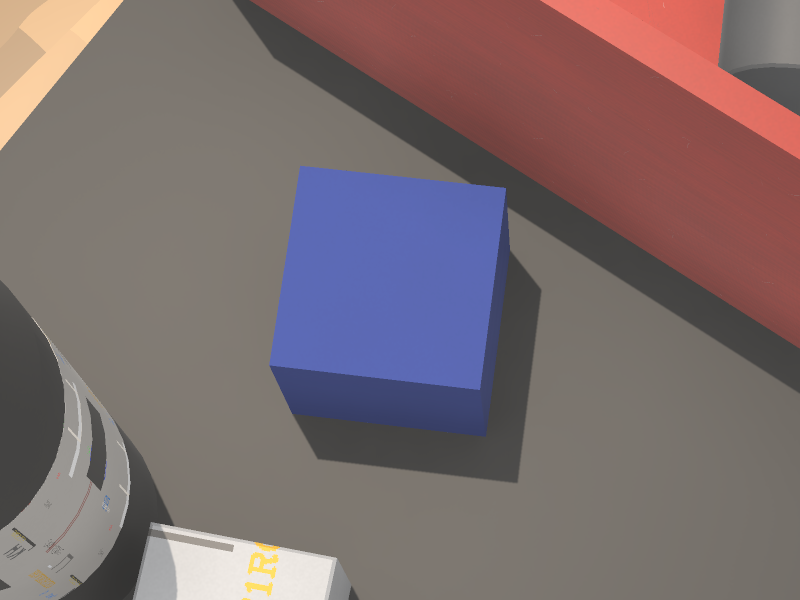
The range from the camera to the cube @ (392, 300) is 542 mm.
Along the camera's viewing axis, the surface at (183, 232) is 602 mm out.
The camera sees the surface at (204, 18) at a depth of 618 mm.
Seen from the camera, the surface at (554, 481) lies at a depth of 578 mm.
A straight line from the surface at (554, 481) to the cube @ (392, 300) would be 70 mm long.
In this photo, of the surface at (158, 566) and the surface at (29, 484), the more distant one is the surface at (158, 566).
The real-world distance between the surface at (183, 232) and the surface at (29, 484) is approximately 153 mm.
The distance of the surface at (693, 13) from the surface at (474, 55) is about 89 mm.
